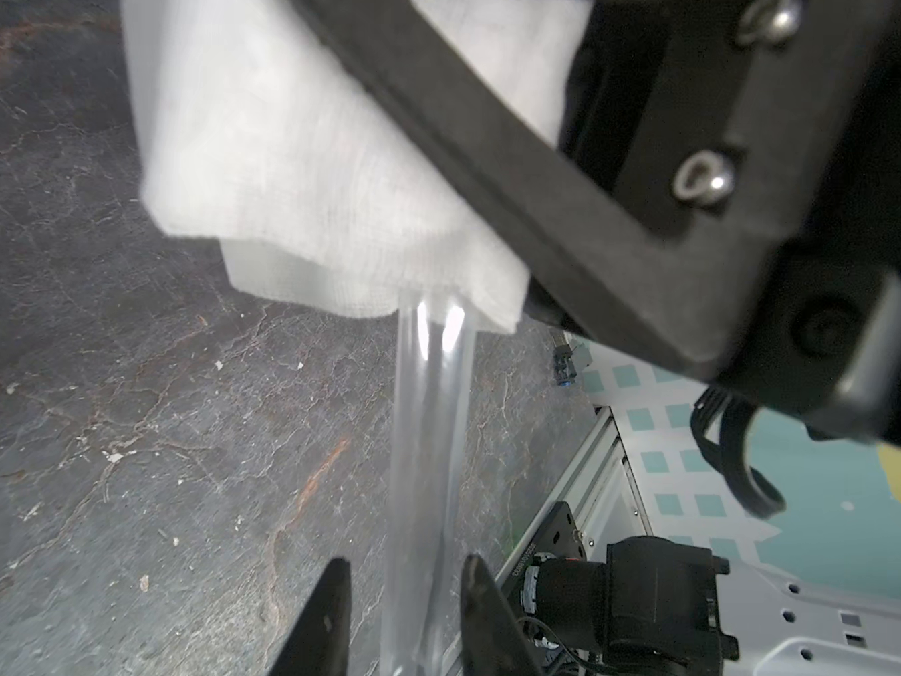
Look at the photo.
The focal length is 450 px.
From fingertips to the white cloth seen at (309, 146), what's the distance?
A) 12.5 cm B) 29.1 cm C) 8.2 cm D) 19.1 cm
C

